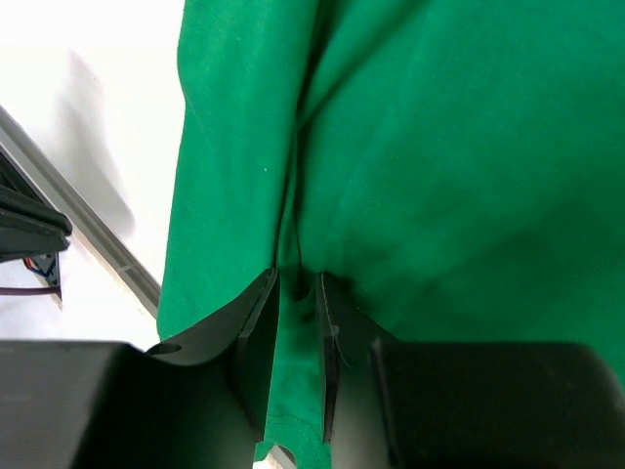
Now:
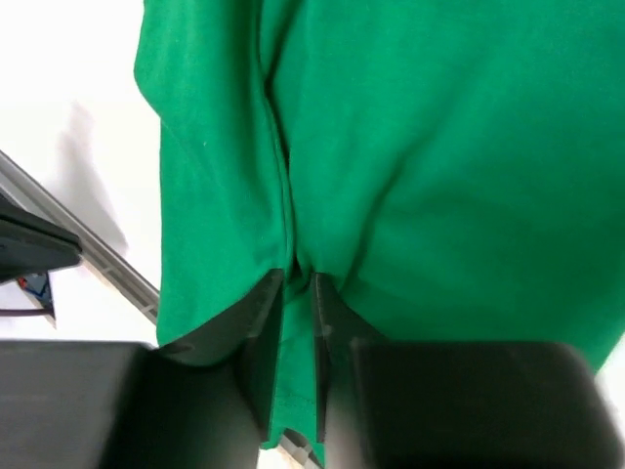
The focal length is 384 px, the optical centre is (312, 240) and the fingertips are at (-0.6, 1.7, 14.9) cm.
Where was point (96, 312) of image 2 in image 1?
[100, 300]
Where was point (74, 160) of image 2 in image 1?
[79, 136]
